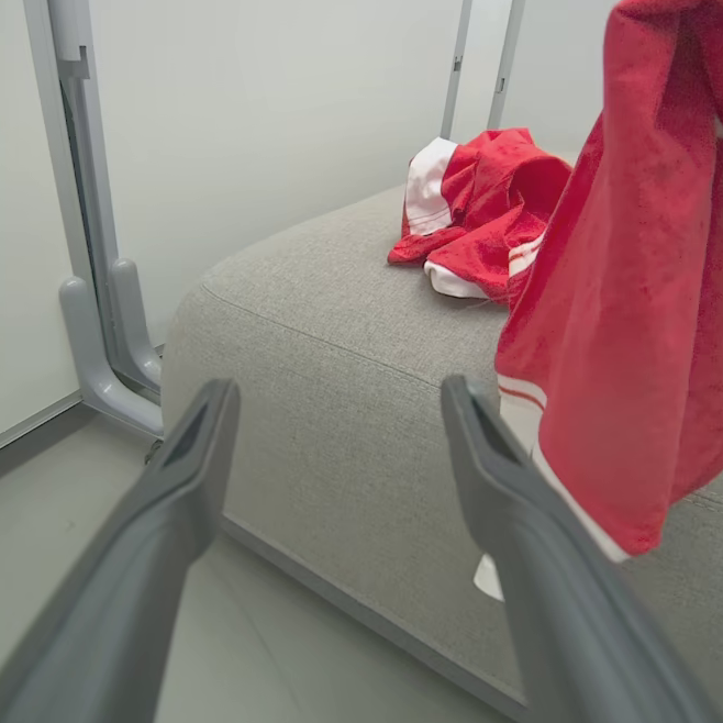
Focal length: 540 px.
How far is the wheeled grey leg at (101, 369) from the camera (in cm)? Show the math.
Physical span ≈ 20.0 cm
Endpoints: (59, 296), (136, 429)
Span in pixels = √((136 − 59)² + (429 − 296)²) = 154 px
Depth = focal length × physical span / span in pixels = 540 × 20.0 / 154 = 70.1 cm
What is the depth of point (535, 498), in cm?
6.7
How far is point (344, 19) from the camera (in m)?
0.941
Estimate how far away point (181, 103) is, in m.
0.725
